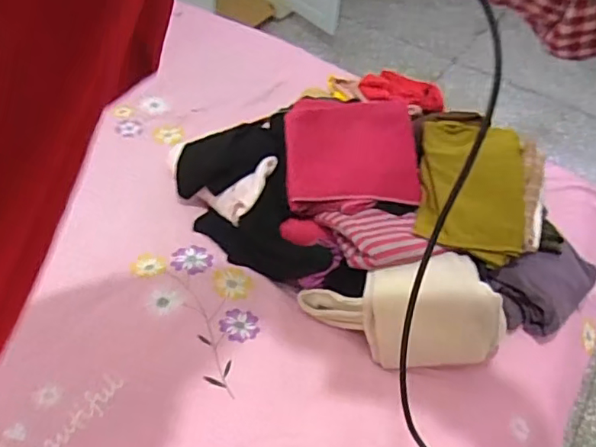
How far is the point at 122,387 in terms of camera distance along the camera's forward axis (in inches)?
30.75

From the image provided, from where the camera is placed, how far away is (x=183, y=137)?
117.6 cm

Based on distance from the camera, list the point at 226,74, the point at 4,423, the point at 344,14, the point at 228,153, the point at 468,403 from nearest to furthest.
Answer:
the point at 4,423 < the point at 468,403 < the point at 228,153 < the point at 226,74 < the point at 344,14

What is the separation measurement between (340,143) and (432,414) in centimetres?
45.1

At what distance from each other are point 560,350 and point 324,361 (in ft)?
1.264

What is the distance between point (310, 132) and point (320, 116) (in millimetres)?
44

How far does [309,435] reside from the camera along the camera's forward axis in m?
0.756

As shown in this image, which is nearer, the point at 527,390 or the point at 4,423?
the point at 4,423

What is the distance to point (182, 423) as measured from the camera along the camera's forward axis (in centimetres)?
75.6

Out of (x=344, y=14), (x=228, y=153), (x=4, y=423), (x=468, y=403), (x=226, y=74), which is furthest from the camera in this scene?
(x=344, y=14)

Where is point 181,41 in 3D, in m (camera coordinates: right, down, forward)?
(-0.279, -0.435, 1.329)

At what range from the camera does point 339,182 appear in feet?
2.982

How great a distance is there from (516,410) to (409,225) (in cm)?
32.2

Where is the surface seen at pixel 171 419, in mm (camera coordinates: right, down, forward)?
(-173, 268, 759)

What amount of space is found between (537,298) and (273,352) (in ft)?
1.408

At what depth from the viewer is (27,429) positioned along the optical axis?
74.1 cm

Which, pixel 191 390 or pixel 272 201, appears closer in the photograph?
pixel 191 390

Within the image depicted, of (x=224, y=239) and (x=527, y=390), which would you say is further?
(x=224, y=239)

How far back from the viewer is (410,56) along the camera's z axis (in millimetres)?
2508

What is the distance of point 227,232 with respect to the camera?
0.981m

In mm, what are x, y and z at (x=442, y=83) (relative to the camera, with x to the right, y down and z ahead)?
(627, -606, 2402)

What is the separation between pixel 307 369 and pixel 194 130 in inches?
23.78

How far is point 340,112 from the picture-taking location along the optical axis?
0.978m
